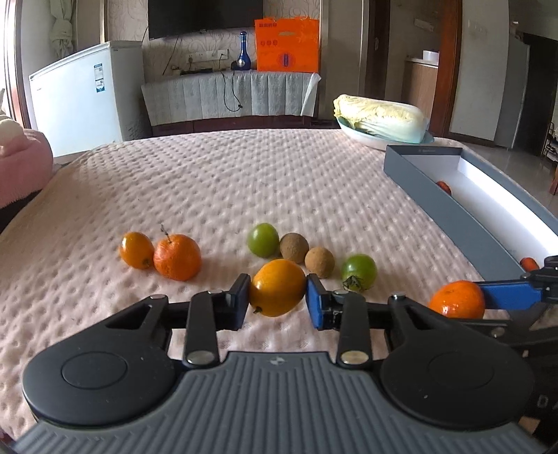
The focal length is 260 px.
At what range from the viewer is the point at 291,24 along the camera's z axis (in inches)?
51.64

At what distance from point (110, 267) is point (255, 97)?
5.435 feet

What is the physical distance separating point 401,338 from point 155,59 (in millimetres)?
2403

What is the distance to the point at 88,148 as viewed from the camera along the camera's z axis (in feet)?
4.828

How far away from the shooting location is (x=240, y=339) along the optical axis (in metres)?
0.160

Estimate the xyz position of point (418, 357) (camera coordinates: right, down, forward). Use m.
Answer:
(0.037, 0.037, 0.055)

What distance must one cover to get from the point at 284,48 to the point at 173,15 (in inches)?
39.28

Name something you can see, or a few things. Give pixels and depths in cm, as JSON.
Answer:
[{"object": "pink quilted cloth", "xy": [243, 182], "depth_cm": 34.0}, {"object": "cabbage", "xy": [379, 118], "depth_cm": 45.0}, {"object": "green tomato-like fruit", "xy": [359, 272], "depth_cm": 18.3}, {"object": "yellow-orange fruit", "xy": [277, 291], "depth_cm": 13.5}]

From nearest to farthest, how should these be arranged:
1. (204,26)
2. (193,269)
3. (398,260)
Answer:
(193,269) → (398,260) → (204,26)

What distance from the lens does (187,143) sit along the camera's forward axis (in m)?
0.470

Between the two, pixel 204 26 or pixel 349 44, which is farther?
pixel 349 44

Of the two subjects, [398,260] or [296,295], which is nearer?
[296,295]

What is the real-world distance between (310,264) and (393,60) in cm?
372.6

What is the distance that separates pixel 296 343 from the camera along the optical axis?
0.521ft

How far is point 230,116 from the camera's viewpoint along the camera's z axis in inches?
66.54

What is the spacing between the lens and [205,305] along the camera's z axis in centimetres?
9.1

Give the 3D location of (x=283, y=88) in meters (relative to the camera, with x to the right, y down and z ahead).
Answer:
(0.034, -0.868, 1.588)

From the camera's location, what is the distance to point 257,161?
0.398 meters
